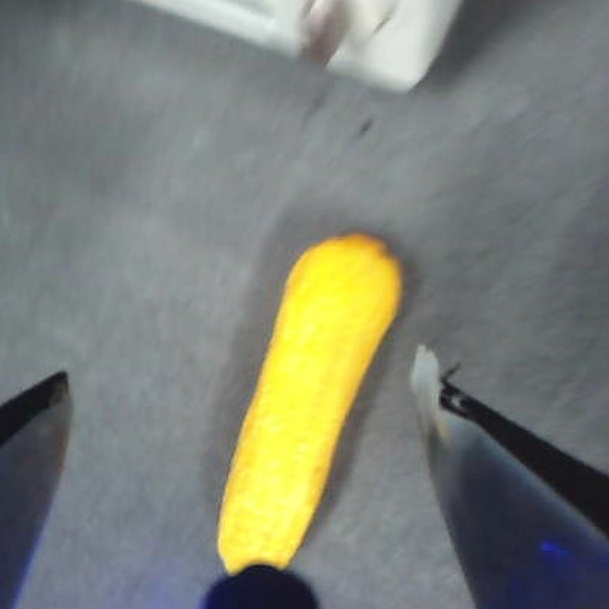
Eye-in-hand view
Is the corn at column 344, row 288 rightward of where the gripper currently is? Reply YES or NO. YES.
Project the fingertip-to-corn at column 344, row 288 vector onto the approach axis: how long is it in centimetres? About 12.6 centimeters.
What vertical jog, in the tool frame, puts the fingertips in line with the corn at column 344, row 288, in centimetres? 3.3 centimeters down.
